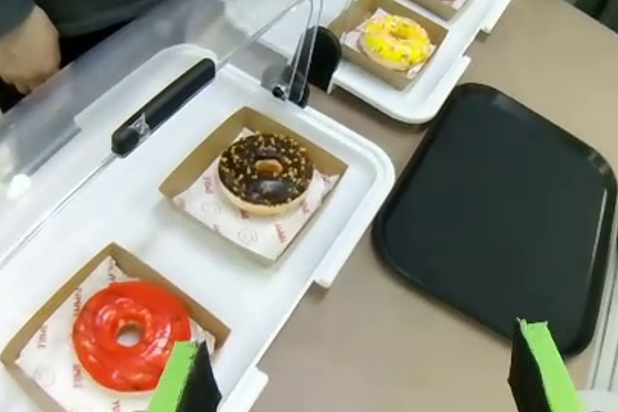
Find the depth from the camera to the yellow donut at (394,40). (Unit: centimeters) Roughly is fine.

71 cm

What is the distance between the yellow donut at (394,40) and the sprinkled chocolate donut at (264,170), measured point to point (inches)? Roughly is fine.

11 in

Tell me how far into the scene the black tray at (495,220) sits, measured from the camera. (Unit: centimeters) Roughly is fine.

61 cm

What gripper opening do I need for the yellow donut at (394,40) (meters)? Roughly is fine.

0.09 m

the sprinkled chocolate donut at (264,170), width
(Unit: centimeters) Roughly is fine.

9 cm

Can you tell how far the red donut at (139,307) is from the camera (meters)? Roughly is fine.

0.41 m

